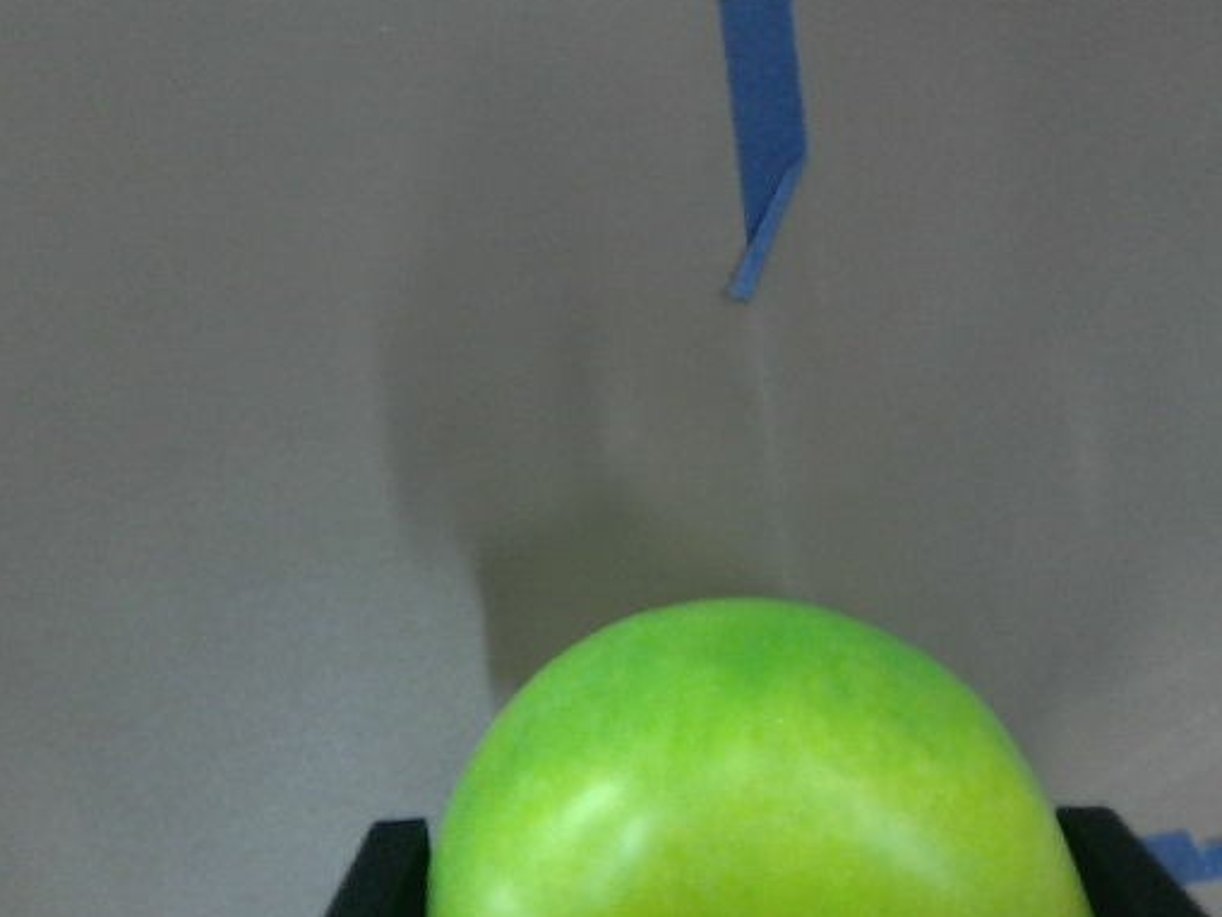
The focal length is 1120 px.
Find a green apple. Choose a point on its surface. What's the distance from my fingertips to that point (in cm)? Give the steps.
Where the fingertips would meet: pixel (735, 846), depth ≈ 16.0 cm
Green apple: pixel (740, 810), depth ≈ 12.4 cm
Ahead = object depth - fingertip depth = 12.4 - 16.0 = -3.6 cm
Right of the fingertips ≈ -0.2 cm
Down from the fingertips ≈ -1.7 cm
Distance = sqrt(ahead^2 + right^2 + down^2) = sqrt((-3.6)^2 + (-0.2)^2 + (-1.7)^2) = 4.0 cm
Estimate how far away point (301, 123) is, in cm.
15.5
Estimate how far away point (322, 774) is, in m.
0.174
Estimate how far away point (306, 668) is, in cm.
17.1
